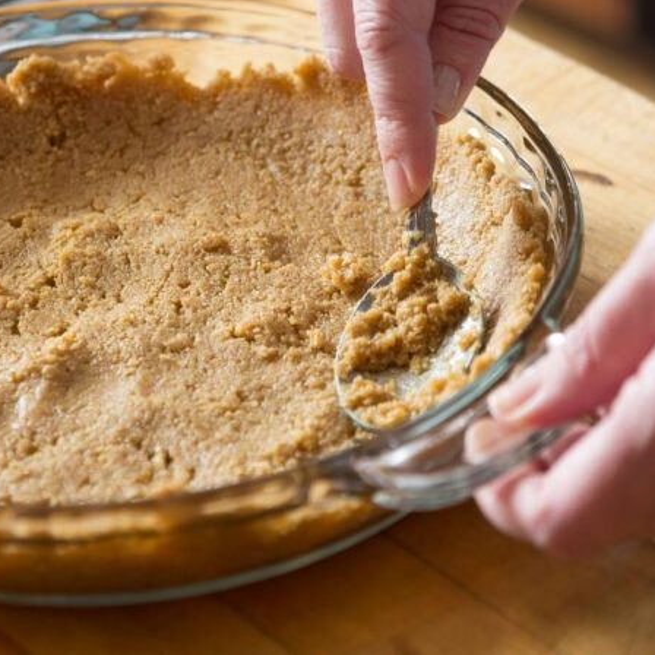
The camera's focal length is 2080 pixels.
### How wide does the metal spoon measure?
roughly 36 mm

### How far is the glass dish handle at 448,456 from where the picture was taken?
roughly 505 mm

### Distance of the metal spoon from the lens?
roughly 580 mm

